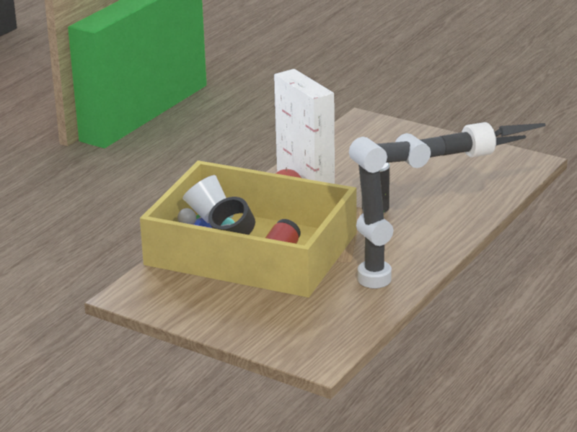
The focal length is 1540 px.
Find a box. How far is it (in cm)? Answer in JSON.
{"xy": [304, 127], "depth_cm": 363.5}
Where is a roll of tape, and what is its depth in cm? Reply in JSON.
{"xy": [227, 211], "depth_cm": 341.0}
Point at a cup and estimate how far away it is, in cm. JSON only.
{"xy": [204, 196], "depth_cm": 344.5}
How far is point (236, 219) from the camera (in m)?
3.622
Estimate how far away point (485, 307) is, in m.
4.659
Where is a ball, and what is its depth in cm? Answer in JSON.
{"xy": [187, 217], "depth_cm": 345.2}
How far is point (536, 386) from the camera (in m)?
4.292
